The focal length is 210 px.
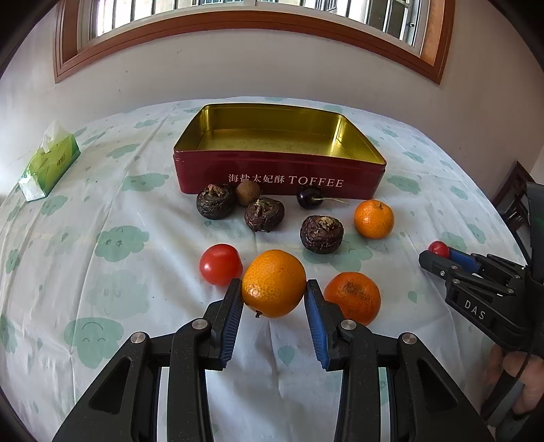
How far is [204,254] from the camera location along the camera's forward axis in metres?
0.141

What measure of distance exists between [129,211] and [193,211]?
7.8 cm

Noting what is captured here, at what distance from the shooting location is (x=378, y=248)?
0.190 m

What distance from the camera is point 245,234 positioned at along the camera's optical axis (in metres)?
0.185

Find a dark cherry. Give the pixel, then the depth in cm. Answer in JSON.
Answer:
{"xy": [307, 197], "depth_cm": 20.1}

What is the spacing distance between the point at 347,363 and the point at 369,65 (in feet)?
2.684

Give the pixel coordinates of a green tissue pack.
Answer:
(47, 163)

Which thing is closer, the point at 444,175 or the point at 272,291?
the point at 272,291

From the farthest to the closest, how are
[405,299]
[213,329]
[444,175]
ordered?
[444,175] > [405,299] > [213,329]

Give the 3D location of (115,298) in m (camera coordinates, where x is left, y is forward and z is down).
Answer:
(0.129, 0.129, 0.056)

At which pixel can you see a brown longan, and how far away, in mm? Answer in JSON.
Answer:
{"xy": [249, 193], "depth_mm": 191}

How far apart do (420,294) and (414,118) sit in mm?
863

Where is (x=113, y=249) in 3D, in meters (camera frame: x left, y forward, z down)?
(0.154, 0.157, 0.018)

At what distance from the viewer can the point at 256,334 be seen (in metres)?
0.129

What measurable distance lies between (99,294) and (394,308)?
0.254m

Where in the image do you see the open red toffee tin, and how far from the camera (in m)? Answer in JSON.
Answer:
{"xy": [278, 176], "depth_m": 0.202}

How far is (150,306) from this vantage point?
0.131 m

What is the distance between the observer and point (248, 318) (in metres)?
0.136

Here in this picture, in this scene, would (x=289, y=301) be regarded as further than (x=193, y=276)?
No

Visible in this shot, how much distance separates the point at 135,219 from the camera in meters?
0.183

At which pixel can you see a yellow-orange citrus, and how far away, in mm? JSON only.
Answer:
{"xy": [274, 282], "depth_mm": 106}

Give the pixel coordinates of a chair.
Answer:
(513, 200)

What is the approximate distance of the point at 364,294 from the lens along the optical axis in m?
0.123
